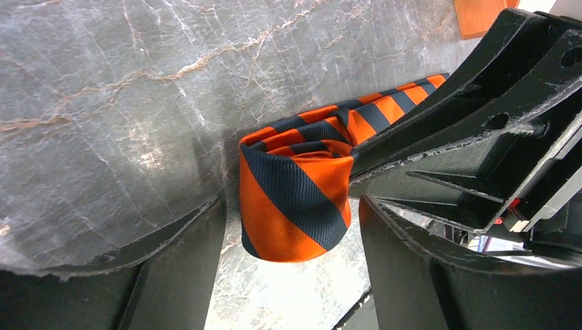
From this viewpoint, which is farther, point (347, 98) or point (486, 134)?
point (347, 98)

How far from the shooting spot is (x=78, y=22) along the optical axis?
0.347 ft

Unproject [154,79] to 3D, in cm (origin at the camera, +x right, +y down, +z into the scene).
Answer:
(-6.0, -3.7, 12.5)

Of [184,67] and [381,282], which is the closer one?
[381,282]

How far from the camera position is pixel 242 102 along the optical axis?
157 millimetres

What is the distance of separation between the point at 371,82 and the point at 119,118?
0.606ft

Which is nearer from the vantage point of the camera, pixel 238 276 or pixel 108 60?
pixel 108 60

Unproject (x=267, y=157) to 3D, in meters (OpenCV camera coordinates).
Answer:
(-0.012, -0.004, 0.123)

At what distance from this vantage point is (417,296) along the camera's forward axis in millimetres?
78

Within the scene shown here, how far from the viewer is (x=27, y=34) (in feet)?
0.32

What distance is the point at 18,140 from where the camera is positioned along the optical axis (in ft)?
0.32

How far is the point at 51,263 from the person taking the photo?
106 millimetres

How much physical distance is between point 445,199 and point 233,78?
5.28 inches

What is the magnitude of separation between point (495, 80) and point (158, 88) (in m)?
0.17

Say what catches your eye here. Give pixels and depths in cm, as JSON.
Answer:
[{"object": "roll", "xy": [292, 199], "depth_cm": 12.4}]

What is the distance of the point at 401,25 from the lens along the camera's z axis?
26.3cm

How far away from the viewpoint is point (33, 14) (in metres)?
0.10

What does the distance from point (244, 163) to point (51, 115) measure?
0.233 ft
